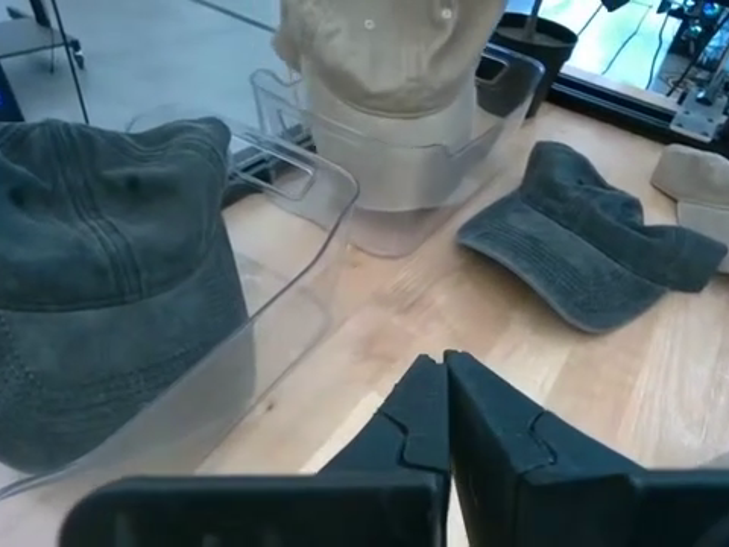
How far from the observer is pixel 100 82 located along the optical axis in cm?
268.0

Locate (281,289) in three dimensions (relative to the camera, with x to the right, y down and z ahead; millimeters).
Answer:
(-61, 12, 371)

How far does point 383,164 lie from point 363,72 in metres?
0.07

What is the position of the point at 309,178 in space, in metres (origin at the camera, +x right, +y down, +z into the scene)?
(-0.052, -0.090, 0.471)

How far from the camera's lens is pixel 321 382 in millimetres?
313

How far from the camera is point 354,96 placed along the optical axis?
1.162 ft

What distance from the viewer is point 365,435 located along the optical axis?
68mm

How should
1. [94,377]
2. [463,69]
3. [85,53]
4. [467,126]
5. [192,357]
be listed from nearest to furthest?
[94,377], [192,357], [463,69], [467,126], [85,53]

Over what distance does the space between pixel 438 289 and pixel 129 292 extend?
22.0 centimetres

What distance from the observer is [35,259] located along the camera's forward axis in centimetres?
23.4

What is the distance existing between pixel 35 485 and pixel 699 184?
0.59m

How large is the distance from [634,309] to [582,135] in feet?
1.08

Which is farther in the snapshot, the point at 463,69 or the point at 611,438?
the point at 463,69

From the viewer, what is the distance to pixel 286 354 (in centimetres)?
32.6

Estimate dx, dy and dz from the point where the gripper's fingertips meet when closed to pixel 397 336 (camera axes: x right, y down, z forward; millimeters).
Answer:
(7, 24, 237)

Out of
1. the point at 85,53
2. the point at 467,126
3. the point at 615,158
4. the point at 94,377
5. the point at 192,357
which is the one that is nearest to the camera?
the point at 94,377

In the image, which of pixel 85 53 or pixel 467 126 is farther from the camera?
pixel 85 53

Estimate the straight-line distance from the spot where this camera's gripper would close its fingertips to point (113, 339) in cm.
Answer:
19.6

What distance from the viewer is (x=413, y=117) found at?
0.37 meters

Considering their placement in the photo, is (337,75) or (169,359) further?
(337,75)

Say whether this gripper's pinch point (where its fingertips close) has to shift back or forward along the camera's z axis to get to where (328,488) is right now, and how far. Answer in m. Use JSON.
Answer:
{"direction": "back", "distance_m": 0.073}

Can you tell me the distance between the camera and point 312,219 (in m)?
0.43

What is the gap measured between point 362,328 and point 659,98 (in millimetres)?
638

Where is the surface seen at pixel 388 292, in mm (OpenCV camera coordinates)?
(18, 15, 378)

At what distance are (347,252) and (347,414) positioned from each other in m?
0.15

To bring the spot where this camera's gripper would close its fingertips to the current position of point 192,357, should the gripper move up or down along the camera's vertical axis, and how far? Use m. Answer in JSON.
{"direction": "down", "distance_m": 0.025}

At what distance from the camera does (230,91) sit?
2742 millimetres
